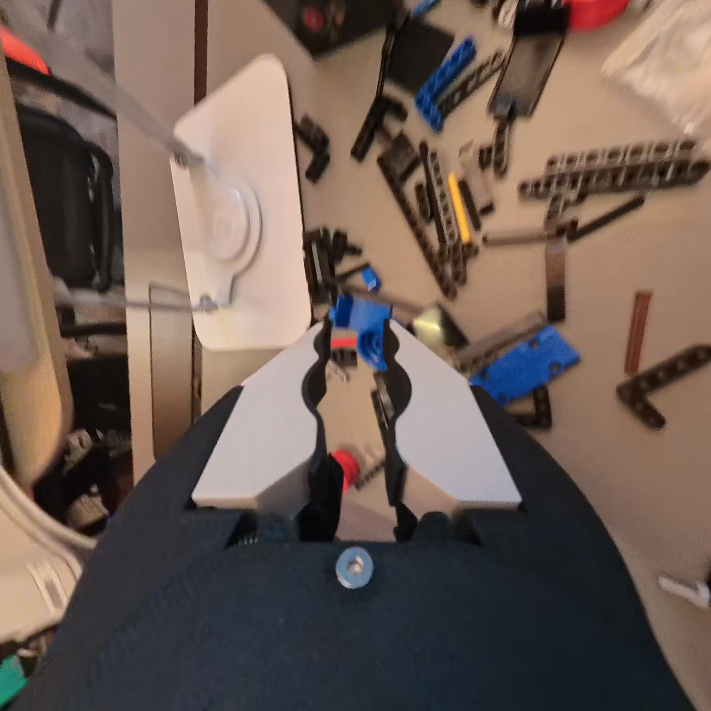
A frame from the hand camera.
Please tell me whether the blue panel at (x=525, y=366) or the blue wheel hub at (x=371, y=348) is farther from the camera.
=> the blue wheel hub
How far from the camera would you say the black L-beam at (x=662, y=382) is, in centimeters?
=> 14.1 cm
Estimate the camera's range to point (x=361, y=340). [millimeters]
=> 211 mm
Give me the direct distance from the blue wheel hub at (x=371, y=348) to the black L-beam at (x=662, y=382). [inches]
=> 6.0 in
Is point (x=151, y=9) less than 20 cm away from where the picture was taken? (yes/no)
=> no
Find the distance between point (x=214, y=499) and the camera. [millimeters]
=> 63 mm
